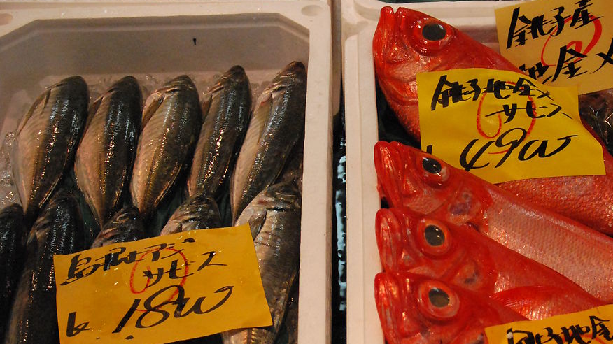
The real-world length of the yellow price tag at [158, 291] comes to approximately 18.3 cm.
As the crow flies, the yellow price tag at [158, 291] to the silver fish at [276, 284] is 10.8 cm.
The image puts the silver fish at [276, 284] at a depth of 78.5 cm.
